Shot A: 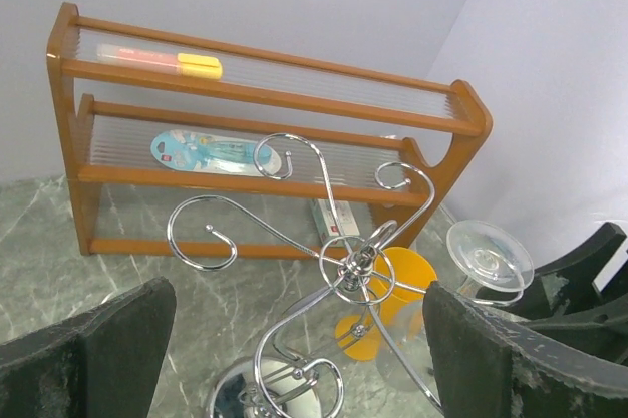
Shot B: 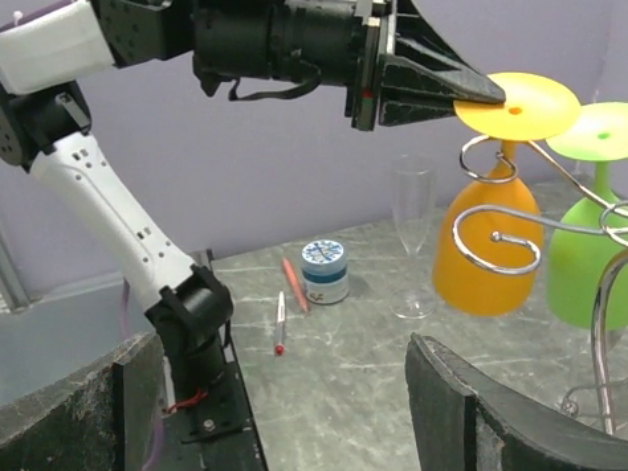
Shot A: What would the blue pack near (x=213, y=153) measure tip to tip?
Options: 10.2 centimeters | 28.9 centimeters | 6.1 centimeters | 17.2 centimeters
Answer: 17.2 centimeters
